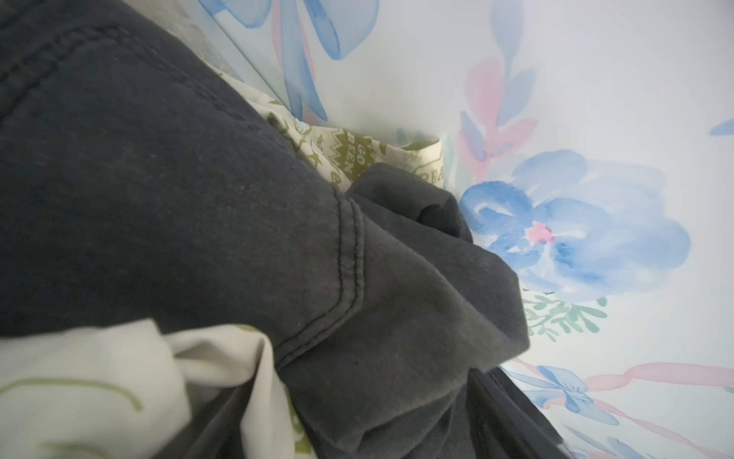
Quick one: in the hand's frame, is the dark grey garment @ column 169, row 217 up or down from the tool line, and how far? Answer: Go 55 millimeters up.
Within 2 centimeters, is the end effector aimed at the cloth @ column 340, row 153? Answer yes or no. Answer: No.
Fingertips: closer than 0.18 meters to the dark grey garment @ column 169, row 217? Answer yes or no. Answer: Yes.
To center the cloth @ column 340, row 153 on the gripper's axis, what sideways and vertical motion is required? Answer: It's 17 millimeters left and 44 millimeters up.
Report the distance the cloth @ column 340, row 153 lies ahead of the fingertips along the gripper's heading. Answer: 188 millimeters ahead.
